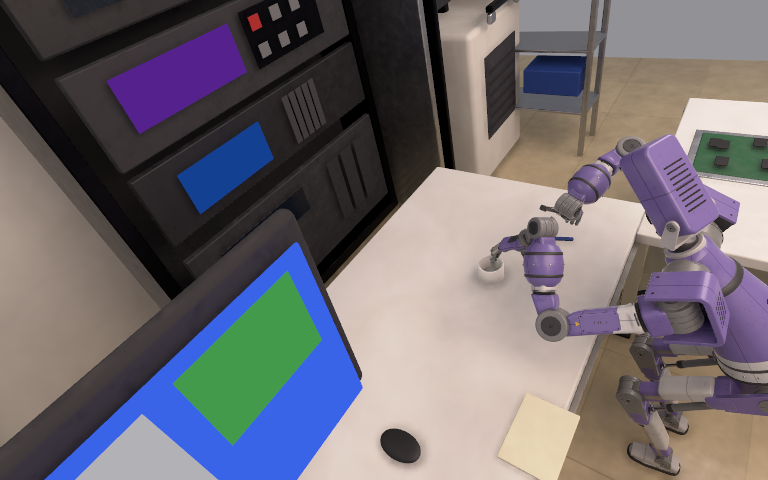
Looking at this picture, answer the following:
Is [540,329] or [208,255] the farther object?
[208,255]

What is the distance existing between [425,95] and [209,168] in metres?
1.368

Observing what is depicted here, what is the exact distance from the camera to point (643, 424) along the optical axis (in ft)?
5.316

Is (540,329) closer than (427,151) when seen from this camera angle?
Yes

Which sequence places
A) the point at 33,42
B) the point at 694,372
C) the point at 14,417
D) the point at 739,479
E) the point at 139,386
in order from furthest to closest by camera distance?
the point at 14,417 > the point at 694,372 > the point at 739,479 > the point at 33,42 > the point at 139,386

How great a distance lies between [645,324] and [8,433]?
3038mm

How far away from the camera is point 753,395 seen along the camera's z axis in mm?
1266

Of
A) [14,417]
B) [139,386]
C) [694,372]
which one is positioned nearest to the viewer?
[139,386]

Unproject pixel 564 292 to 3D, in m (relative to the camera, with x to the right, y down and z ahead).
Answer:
(0.659, 0.192, 1.603)

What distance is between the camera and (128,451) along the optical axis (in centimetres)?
58.8

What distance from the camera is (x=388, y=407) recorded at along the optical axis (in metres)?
1.410

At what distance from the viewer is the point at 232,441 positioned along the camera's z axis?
29.28 inches

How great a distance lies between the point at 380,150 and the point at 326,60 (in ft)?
2.703

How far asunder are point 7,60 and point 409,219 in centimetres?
156.5

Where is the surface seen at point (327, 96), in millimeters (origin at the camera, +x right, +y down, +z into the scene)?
(-319, -811, 2481)

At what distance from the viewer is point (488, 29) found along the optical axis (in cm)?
281.4

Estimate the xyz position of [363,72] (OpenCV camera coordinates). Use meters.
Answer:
(-0.128, -1.047, 2.743)

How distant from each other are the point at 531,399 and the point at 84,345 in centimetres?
249.3

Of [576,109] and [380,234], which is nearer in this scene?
[380,234]

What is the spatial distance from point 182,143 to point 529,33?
265.8 centimetres

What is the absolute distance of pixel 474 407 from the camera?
1.352 meters

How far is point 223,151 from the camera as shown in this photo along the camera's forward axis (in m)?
2.003

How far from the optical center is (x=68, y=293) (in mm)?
2399
